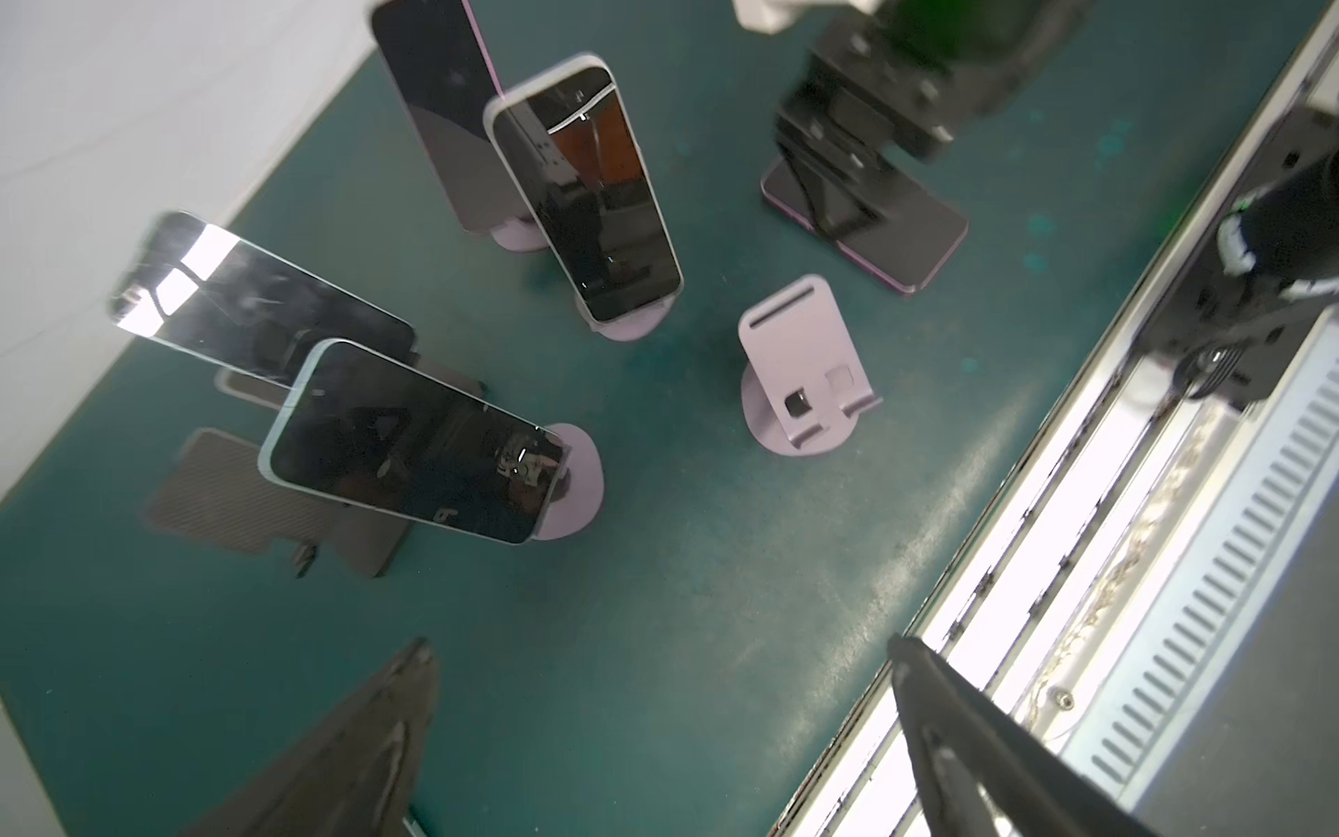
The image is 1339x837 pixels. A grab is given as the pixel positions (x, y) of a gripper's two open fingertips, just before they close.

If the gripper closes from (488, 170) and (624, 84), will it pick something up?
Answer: Yes

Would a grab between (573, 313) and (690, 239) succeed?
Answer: No

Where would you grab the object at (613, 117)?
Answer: [[497, 183], [635, 98]]

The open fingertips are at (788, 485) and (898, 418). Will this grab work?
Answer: No

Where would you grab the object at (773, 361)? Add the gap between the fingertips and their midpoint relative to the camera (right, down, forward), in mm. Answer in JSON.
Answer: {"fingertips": [[748, 406], [862, 339]], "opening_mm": 79, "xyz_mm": [89, -17, 288]}

